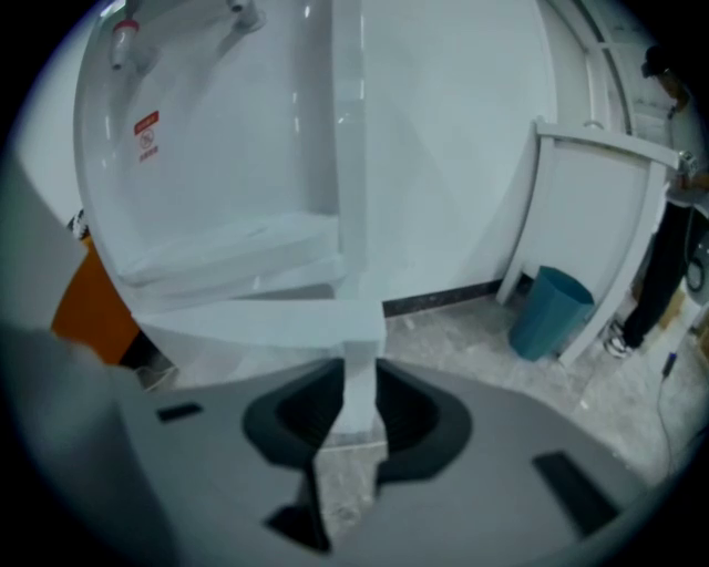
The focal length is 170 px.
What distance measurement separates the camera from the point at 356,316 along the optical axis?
120mm

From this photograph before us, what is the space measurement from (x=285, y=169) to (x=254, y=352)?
0.148 metres

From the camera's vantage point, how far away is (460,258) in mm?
550

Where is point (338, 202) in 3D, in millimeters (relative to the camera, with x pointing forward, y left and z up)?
(120, 15, 58)

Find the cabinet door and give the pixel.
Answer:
(360, 388)

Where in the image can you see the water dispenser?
[221, 145]

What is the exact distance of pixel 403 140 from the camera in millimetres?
314

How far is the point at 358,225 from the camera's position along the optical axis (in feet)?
0.435

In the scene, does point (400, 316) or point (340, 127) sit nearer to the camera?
point (340, 127)

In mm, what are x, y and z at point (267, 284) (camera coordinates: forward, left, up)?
(131, 77, -5)

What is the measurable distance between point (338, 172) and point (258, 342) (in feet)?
0.442

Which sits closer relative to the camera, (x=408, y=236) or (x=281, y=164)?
(x=281, y=164)

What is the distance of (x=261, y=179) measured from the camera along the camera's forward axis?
116mm

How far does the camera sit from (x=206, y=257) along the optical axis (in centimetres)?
8.8

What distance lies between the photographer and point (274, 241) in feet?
0.327

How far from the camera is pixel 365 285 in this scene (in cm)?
52.4

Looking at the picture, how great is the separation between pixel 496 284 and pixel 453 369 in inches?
21.34

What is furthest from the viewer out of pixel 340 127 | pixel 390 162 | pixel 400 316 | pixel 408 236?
pixel 400 316

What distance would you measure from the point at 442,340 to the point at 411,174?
545mm
